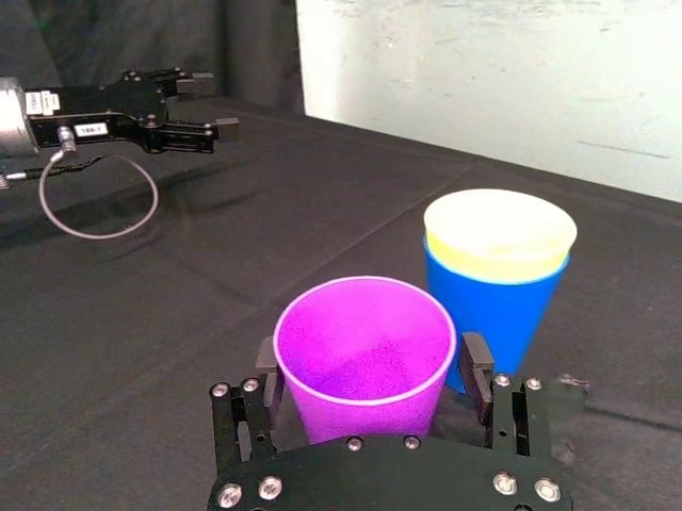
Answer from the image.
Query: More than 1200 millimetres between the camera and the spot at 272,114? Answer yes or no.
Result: no
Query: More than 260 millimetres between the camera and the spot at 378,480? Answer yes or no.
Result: no
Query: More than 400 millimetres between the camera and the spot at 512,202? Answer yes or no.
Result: no
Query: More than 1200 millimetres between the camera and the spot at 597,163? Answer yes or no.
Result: no
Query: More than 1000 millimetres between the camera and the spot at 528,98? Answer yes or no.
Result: no
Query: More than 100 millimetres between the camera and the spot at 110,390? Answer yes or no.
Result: yes
